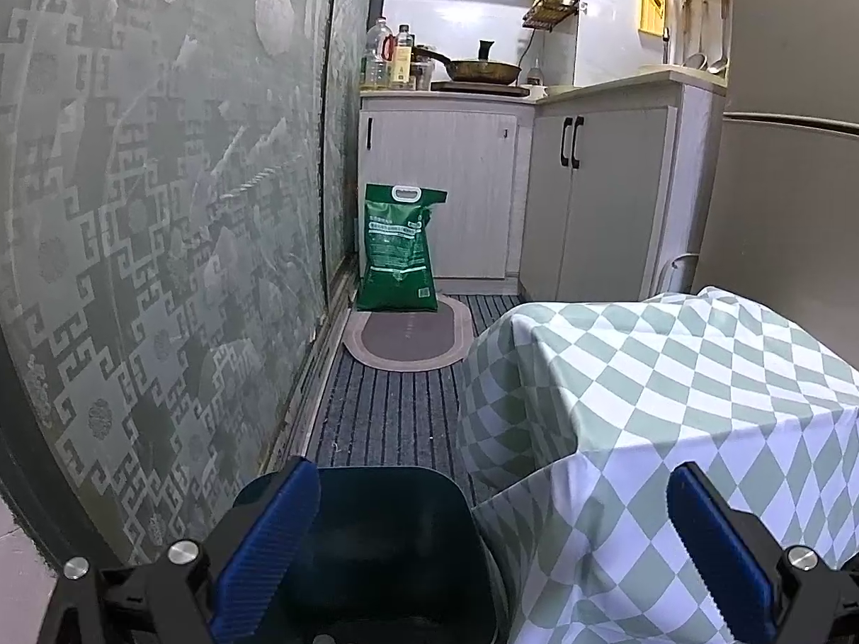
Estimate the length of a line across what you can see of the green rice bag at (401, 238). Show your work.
True span ≈ 41.7 cm
Edge pixels: (396, 311), (406, 187)
Span in pixels = √((406 − 396)² + (311 − 187)²) = 124 px
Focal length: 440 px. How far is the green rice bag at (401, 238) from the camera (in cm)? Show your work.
Depth = focal length × true span / span in pixels = 440 × 41.7 / 124 = 148.0 cm
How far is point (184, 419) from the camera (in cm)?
34.4
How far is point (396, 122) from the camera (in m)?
1.28
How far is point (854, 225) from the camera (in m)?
0.33
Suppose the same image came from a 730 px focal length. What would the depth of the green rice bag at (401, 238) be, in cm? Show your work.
Depth = focal length × true span / span in pixels = 730 × 41.7 / 124 = 245.5 cm
